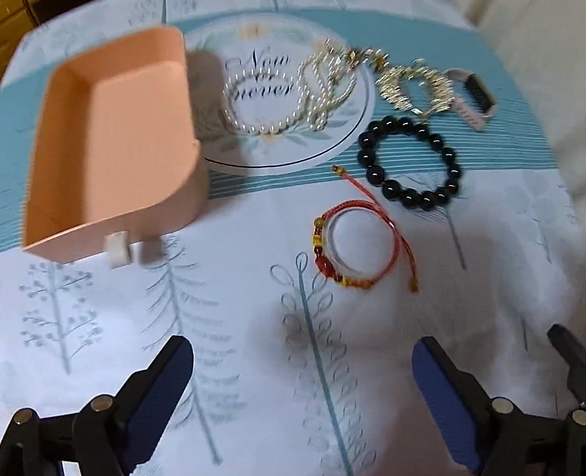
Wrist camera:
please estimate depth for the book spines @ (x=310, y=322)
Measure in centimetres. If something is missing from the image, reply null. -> null
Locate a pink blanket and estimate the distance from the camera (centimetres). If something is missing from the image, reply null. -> null
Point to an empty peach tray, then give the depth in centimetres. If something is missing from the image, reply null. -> (x=114, y=138), 21.5 centimeters
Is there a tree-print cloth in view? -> yep
